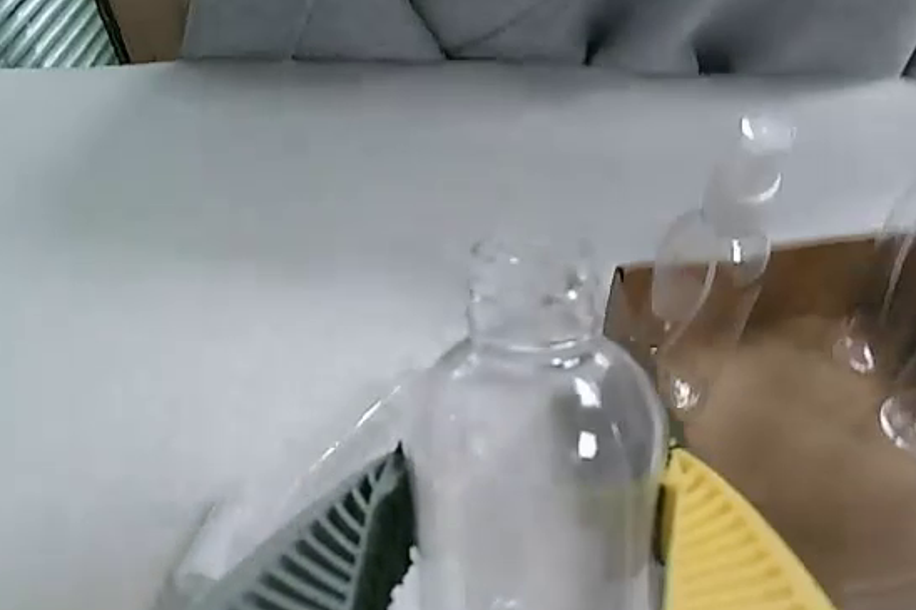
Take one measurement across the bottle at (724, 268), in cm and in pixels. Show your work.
Physical span ≈ 4.0 cm
Endpoints: (659, 249), (761, 279)
Span in the image = √((761 − 659)² + (279 − 249)²) = 106 px
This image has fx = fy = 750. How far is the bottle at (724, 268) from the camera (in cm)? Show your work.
Depth = focal length × physical span / span in the image = 750 × 4.0 / 106 = 28.3 cm
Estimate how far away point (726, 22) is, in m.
0.442
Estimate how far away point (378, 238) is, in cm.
40.8
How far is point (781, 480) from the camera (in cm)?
31.8
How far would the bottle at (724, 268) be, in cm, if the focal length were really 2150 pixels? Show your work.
Depth = focal length × physical span / span in the image = 2150 × 4.0 / 106 = 81.1 cm
